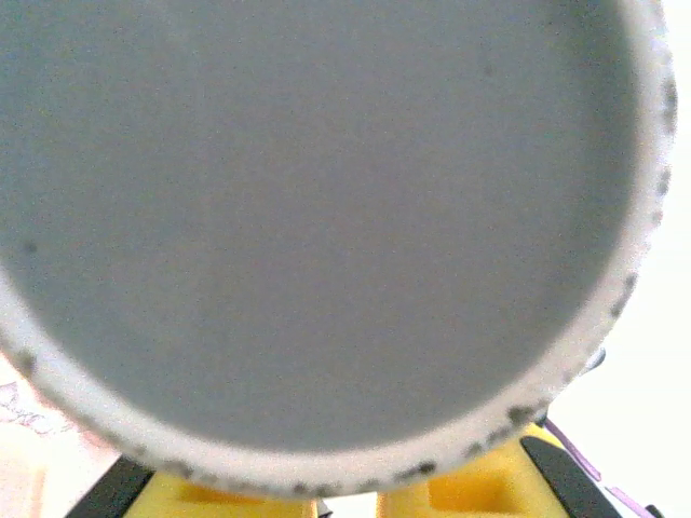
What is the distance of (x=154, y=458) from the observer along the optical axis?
0.048m

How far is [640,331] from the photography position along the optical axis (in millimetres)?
529

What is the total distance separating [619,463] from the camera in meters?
0.515

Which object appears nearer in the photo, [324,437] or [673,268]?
[324,437]

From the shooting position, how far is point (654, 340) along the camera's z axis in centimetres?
52.4

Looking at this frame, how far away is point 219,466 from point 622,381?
624 mm

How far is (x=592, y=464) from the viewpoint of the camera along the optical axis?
1.731 ft

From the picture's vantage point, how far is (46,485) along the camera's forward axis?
36.1cm

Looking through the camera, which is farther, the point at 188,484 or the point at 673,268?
the point at 673,268

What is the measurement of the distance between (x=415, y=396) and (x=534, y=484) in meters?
0.021

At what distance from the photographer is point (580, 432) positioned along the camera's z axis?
542mm

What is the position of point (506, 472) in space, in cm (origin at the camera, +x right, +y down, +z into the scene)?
(2.2, 2.9, 5.6)

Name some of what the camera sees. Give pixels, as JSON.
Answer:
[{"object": "grey mug", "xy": [324, 215]}]

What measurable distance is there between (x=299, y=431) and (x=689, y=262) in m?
0.641

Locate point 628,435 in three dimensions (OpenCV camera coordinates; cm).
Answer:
(35.4, 22.1, 51.9)

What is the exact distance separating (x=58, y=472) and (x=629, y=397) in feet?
2.084

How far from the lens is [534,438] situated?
63 mm
